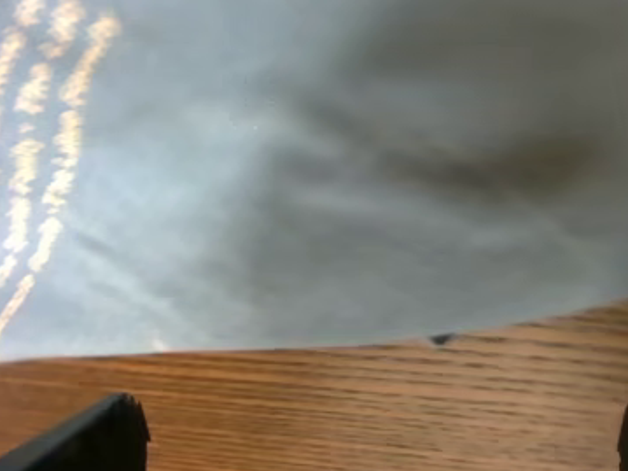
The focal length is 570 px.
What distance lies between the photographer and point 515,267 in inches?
5.57

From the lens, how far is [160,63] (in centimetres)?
15.4

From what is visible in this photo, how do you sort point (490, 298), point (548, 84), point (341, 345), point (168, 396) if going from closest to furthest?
point (548, 84)
point (490, 298)
point (341, 345)
point (168, 396)

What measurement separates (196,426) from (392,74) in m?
0.134

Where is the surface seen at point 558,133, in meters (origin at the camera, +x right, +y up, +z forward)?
(0.057, 0.024, 0.126)

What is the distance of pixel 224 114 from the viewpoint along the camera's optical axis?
152mm

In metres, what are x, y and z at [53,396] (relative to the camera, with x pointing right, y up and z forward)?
(-0.092, -0.057, 0.216)

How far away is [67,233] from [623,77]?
0.144 metres

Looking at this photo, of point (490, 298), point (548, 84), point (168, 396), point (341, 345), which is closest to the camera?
point (548, 84)

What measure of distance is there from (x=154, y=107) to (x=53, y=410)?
0.125 metres

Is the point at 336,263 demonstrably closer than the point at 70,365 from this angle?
Yes

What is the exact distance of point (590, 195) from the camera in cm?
12.9

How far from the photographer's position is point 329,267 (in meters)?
0.158

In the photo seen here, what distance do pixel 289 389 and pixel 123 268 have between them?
0.061 m

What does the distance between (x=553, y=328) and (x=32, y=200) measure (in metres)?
0.141

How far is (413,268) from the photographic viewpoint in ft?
0.494

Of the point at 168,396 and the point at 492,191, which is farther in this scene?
the point at 168,396

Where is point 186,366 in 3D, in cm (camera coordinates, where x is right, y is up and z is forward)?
(-4.0, -4.2, 19.0)

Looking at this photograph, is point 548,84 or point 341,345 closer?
point 548,84

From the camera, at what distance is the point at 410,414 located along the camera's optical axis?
169 mm

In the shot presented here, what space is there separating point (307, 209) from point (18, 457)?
93 mm

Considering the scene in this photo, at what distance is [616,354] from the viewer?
0.464ft

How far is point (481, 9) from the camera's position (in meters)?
0.123
